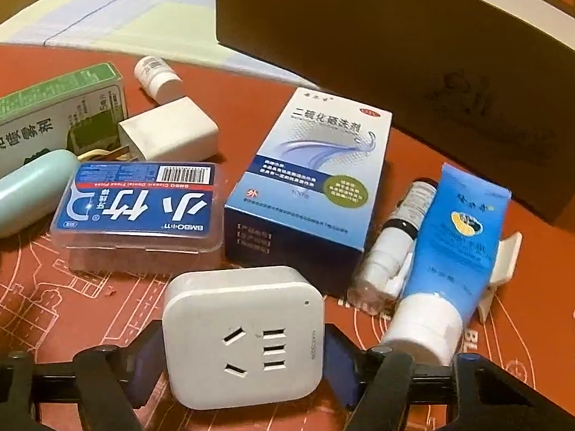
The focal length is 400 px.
1. Going by the image alone, is the white cap located at (424,329) on the right or the left of the white square socket adapter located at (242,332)?
A. left
B. right
B
2. Based on the image, is the white square socket adapter more than 2.5 cm across?
A. No
B. Yes
B
